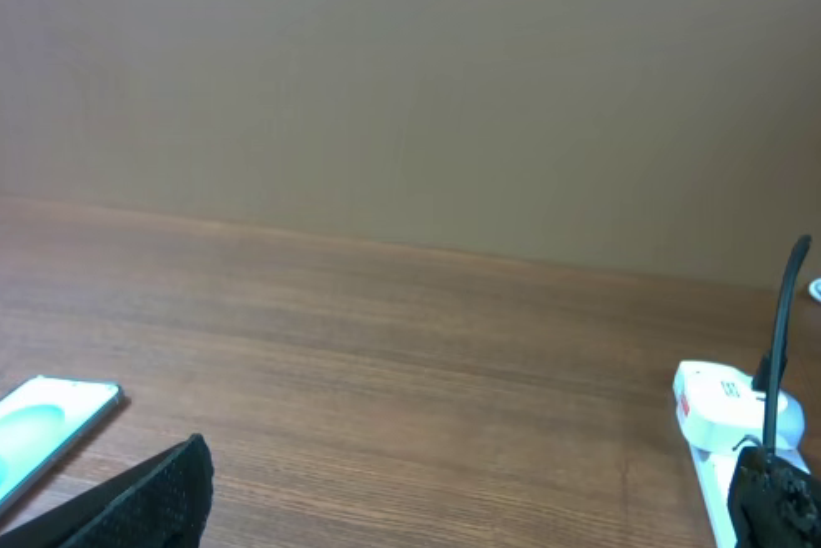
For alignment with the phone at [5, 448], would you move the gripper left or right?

Measured against the claw, the phone at [5, 448] lies left.

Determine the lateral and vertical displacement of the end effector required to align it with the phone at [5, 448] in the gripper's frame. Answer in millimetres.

The alignment correction needed for the phone at [5, 448] in the tool frame is 275 mm to the left and 153 mm down.

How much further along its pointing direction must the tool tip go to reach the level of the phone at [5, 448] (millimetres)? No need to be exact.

Measured along the approach axis, the fingertips are short of the phone at [5, 448] by 168 mm.

